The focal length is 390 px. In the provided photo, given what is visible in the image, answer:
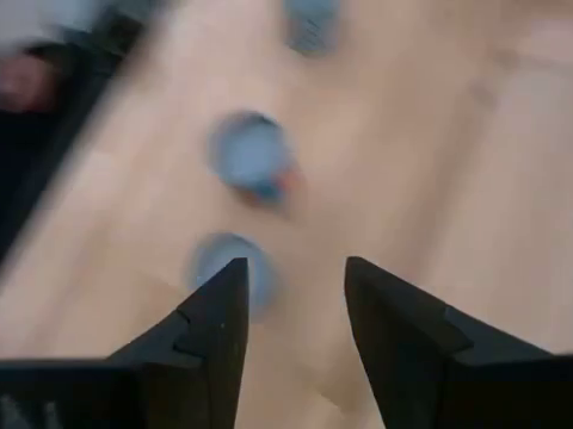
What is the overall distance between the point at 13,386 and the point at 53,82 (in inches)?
19.38

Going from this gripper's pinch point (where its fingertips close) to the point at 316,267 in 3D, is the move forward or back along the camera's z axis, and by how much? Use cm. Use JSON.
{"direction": "forward", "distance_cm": 19.3}

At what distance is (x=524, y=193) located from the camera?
26.3 centimetres

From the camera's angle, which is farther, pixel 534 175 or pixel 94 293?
pixel 94 293

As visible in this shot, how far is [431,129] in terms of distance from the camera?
0.341m

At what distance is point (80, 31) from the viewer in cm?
39.9

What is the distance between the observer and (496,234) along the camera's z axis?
0.255 m

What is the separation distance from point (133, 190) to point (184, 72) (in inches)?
5.42

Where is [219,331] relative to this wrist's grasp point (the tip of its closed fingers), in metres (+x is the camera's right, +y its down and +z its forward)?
(-0.015, 0.001, -0.045)

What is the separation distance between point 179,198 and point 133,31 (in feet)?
0.697

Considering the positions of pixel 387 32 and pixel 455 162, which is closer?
pixel 455 162

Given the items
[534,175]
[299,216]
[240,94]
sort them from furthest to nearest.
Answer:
1. [240,94]
2. [299,216]
3. [534,175]

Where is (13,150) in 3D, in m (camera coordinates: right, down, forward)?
(-0.311, -0.073, 0.420)

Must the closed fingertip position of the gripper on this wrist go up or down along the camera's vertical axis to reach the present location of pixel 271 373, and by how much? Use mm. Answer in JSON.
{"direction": "down", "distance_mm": 97}

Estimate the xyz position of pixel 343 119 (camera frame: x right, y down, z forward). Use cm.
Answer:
(5.0, -8.5, 35.1)

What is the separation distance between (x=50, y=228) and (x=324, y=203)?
0.256m

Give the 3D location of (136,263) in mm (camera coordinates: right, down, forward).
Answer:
(-129, 43, 326)

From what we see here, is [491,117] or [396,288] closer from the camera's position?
[396,288]

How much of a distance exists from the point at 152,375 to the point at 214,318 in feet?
0.108

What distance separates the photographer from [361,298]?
9.2 centimetres

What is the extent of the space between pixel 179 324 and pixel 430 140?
316 mm

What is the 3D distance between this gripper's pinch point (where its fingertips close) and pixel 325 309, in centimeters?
19.1

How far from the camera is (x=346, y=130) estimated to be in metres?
0.346

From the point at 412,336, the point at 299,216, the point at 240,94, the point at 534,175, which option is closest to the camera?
the point at 412,336

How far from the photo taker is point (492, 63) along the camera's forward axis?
1.174 feet

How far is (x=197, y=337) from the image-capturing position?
6.2cm

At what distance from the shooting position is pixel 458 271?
249 millimetres
